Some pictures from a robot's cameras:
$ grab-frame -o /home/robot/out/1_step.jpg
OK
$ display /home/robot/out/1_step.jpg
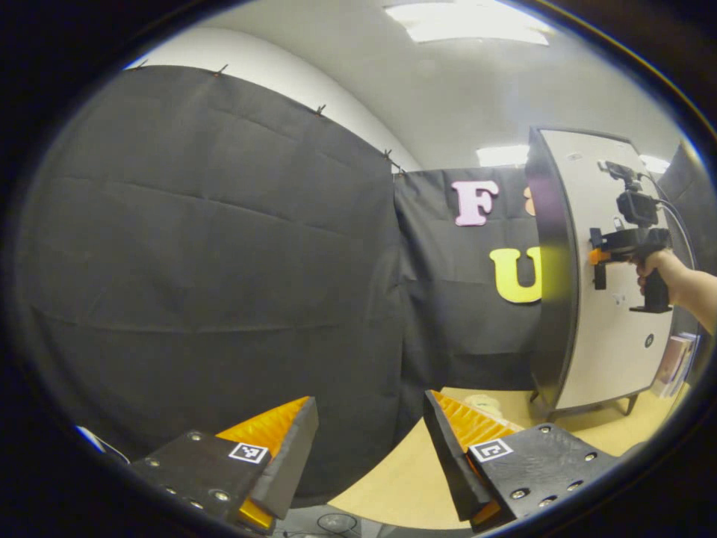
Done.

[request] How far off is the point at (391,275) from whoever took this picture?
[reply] About 134.3 centimetres
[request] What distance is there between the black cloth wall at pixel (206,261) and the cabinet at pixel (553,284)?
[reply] About 109.2 centimetres
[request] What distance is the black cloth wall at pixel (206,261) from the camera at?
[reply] About 65.6 centimetres
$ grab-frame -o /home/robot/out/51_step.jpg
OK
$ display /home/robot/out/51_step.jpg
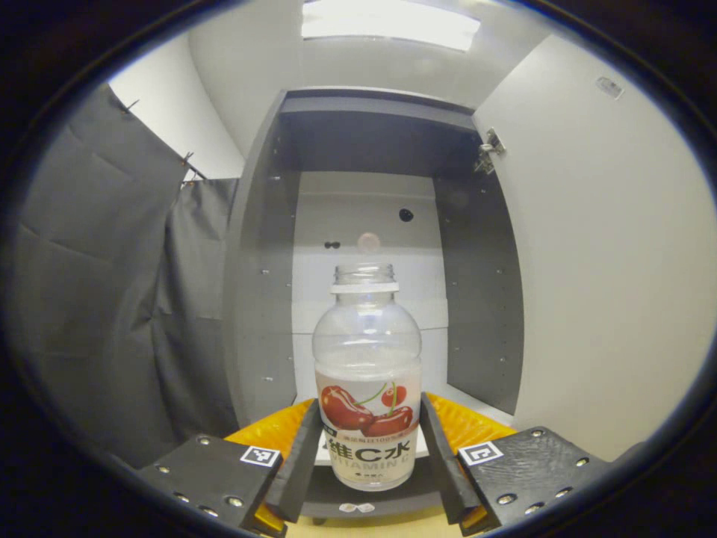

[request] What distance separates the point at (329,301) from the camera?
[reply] About 54.2 centimetres
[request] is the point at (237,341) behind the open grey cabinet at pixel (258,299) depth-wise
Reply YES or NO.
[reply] NO
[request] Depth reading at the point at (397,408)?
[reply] About 10.4 centimetres
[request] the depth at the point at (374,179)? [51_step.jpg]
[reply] About 62.3 centimetres
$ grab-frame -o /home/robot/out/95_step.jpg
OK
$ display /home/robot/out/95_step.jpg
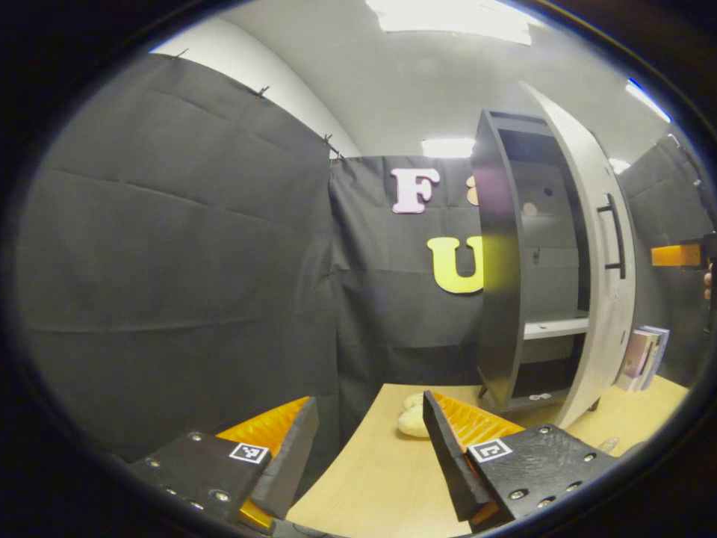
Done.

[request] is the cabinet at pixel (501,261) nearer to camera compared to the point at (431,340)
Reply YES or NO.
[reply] YES
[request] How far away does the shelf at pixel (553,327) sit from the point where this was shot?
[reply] About 44.1 centimetres
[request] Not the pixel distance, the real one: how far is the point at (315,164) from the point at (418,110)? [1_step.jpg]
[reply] About 236.0 centimetres
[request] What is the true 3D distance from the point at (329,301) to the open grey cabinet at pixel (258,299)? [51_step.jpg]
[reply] About 24.9 centimetres
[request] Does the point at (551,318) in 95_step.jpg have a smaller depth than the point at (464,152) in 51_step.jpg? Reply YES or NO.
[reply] NO
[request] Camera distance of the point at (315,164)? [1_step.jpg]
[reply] About 107.8 centimetres
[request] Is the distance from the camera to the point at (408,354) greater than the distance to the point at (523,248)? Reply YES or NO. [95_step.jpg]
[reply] YES
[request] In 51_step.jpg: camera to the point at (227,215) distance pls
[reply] About 111.0 centimetres
